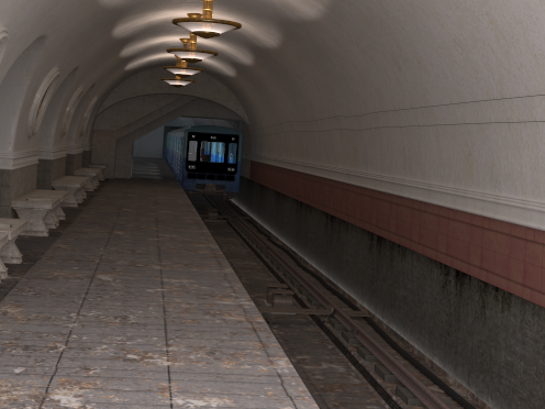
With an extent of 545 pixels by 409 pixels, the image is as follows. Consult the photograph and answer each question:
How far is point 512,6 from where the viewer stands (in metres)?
8.29

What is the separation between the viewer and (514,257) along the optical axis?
9570mm

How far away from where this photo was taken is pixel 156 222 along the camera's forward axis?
18104 millimetres

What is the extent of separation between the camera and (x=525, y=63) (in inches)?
342

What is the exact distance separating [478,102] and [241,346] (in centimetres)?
413

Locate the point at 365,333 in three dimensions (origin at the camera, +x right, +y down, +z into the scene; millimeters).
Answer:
(1211, 1679, 12913)

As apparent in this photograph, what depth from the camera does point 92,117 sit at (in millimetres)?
31951

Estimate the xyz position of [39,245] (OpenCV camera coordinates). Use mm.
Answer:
(-3207, 564, 13383)

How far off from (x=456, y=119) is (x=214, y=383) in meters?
5.64

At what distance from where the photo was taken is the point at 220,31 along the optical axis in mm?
13791

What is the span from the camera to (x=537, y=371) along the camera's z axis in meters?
9.18

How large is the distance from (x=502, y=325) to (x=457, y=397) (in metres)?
0.99

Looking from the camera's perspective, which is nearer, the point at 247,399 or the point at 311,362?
the point at 247,399

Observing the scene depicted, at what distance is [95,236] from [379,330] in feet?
14.9

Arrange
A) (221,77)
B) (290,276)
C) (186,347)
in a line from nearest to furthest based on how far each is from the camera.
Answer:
(186,347) → (290,276) → (221,77)

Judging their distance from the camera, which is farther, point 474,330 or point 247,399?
point 474,330

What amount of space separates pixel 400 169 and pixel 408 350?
8.32 ft

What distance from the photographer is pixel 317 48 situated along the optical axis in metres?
16.3

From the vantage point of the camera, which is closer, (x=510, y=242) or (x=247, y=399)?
(x=247, y=399)

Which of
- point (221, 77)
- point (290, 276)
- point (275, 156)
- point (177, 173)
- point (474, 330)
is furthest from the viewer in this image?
point (177, 173)

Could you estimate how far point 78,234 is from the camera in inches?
596

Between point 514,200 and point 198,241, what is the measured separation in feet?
22.2

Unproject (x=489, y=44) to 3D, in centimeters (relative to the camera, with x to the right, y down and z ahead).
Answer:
(207, -153, 927)
